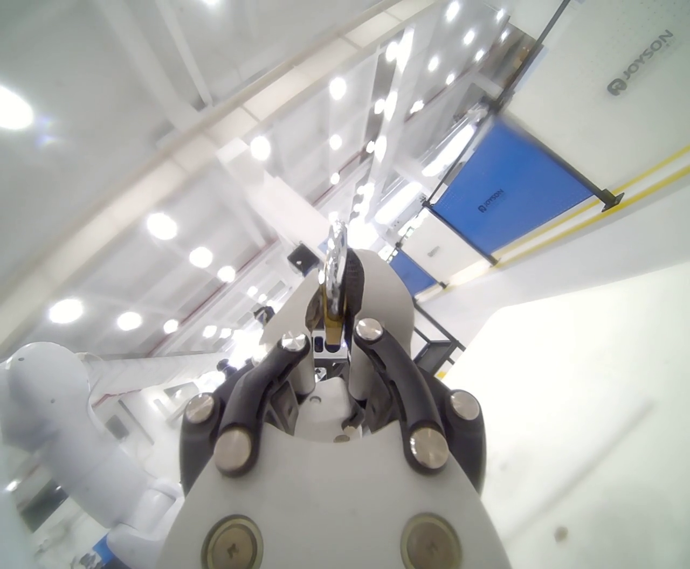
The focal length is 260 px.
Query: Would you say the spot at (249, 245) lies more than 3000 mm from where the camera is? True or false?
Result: True
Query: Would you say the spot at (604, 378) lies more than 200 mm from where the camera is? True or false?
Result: True
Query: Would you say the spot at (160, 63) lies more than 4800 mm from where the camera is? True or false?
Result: False
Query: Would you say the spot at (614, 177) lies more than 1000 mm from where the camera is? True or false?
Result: True
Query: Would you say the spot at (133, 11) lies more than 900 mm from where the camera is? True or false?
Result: True
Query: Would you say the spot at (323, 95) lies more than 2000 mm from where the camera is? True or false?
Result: True
